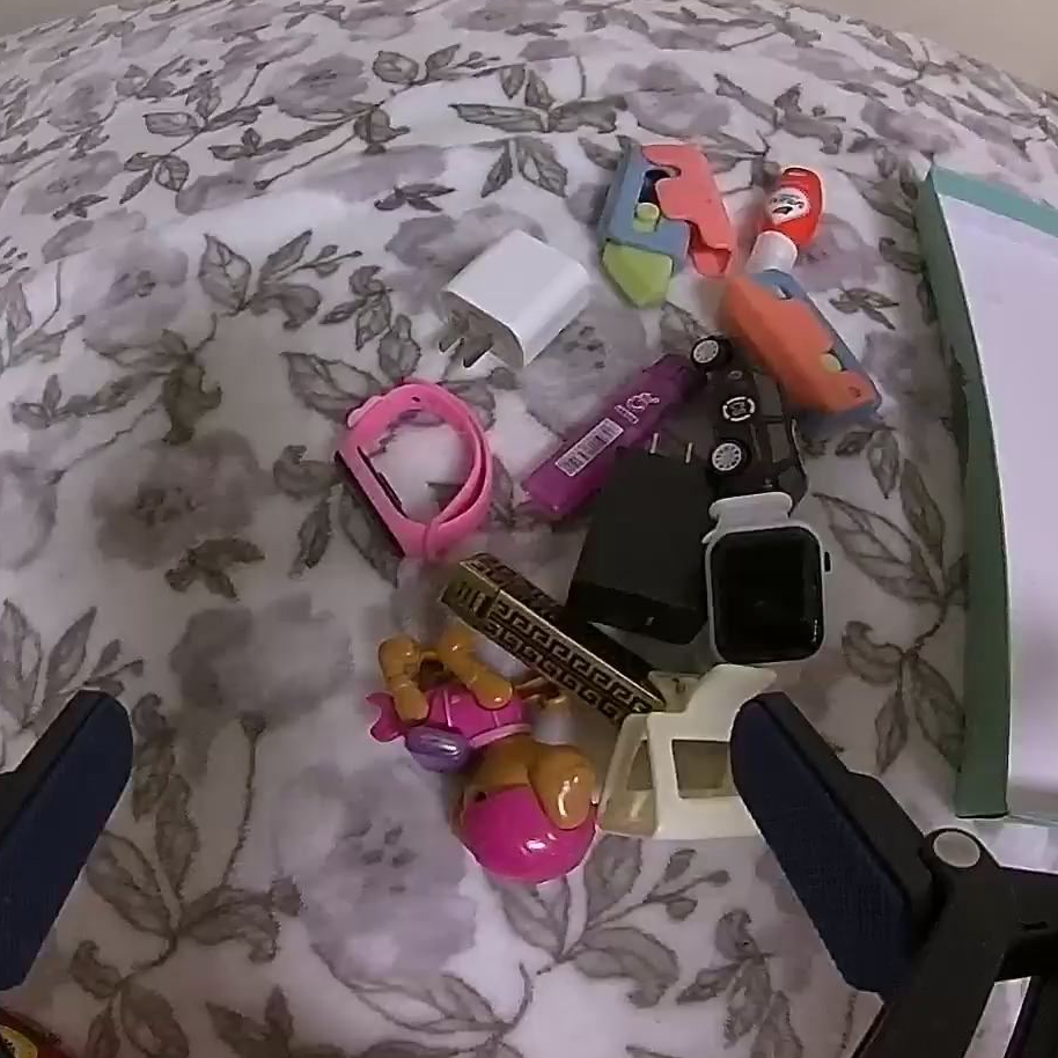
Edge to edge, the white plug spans 59 mm.
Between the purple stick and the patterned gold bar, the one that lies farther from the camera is the purple stick.
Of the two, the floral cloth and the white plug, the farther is the floral cloth.
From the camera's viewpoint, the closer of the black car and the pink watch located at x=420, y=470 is the black car.
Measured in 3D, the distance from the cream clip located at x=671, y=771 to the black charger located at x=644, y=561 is 64 mm.
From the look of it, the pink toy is 171 mm from the camera.
